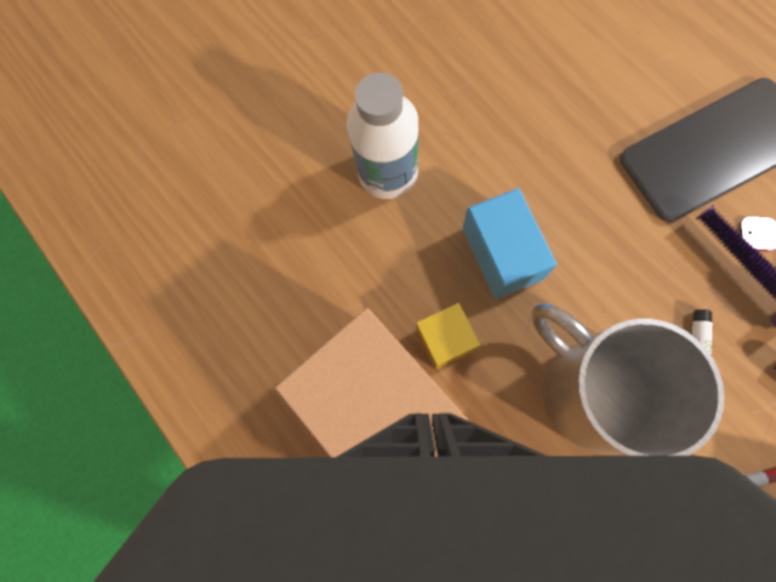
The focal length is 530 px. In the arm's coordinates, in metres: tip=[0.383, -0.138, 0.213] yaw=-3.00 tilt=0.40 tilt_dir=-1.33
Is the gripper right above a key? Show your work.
Key: pixel (759, 232)
Going straight down, the gripper lands at: (423, 419)
Gap right in the picture ≈ 0.259 m
Gap up in the picture ≈ 0.137 m
Picture right, in the arm's axes = (cos(yaw), sin(yaw)) = (cos(-3.00), sin(-3.00)) = (-0.990, -0.141)
Picture up, in the arm's axes = (-sin(yaw), cos(yaw)) = (0.141, -0.990)
Move = gap right * picture right + gap up * picture up = 0.259 * (-0.990, -0.141) + 0.137 * (0.141, -0.990) = (-0.237, -0.172) m
Goal = tip + move = (0.383, -0.138) + (-0.237, -0.172) = (0.146, -0.310) m
Distance to move = sqrt((-0.237)^2 + (-0.172)^2) = 0.293 m
Lined up (within 0.02 m)? 0.293 >= 0.02, so no
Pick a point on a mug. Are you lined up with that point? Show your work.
Mug: pixel (629, 386)
Going straight down, the gripper lands at: (423, 419)
Gap right in the picture ≈ 0.149 m
Gap up in the picture ≈ 0.022 m
Picture right, in the arm's axes = (cos(yaw), sin(yaw)) = (cos(-3.00), sin(-3.00)) = (-0.990, -0.141)
Picture up, in the arm's axes = (-sin(yaw), cos(yaw)) = (0.141, -0.990)
Move = gap right * picture right + gap up * picture up = 0.149 * (-0.990, -0.141) + 0.022 * (0.141, -0.990) = (-0.144, -0.043) m
Goal = tip + move = (0.383, -0.138) + (-0.144, -0.043) = (0.239, -0.181) m
Distance to move = sqrt((-0.144)^2 + (-0.043)^2) = 0.150 m
Lined up (within 0.02 m)? 0.150 >= 0.02, so no
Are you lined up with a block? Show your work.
Block: pixel (448, 336)
Going straight down, the gripper lands at: (423, 419)
Gap right in the picture ≈ 0.018 m
Gap up in the picture ≈ 0.056 m
Picture right, in the arm's axes = (cos(yaw), sin(yaw)) = (cos(-3.00), sin(-3.00)) = (-0.990, -0.141)
Picture up, in the arm's axes = (-sin(yaw), cos(yaw)) = (0.141, -0.990)
Move = gap right * picture right + gap up * picture up = 0.018 * (-0.990, -0.141) + 0.056 * (0.141, -0.990) = (-0.010, -0.058) m
Goal = tip + move = (0.383, -0.138) + (-0.010, -0.058) = (0.373, -0.196) m
Distance to move = sqrt((-0.010)^2 + (-0.058)^2) = 0.059 m
Lined up (within 0.02 m)? 0.059 >= 0.02, so no
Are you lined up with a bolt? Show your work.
Bolt: pixel (741, 251)
Going straight down, the gripper lands at: (423, 419)
Gap right in the picture ≈ 0.231 m
Gap up in the picture ≈ 0.116 m
Picture right, in the arm's axes = (cos(yaw), sin(yaw)) = (cos(-3.00), sin(-3.00)) = (-0.990, -0.141)
Picture up, in the arm's axes = (-sin(yaw), cos(yaw)) = (0.141, -0.990)
Move = gap right * picture right + gap up * picture up = 0.231 * (-0.990, -0.141) + 0.116 * (0.141, -0.990) = (-0.212, -0.147) m
Goal = tip + move = (0.383, -0.138) + (-0.212, -0.147) = (0.171, -0.285) m
Distance to move = sqrt((-0.212)^2 + (-0.147)^2) = 0.258 m
Lined up (within 0.02 m)? 0.258 >= 0.02, so no
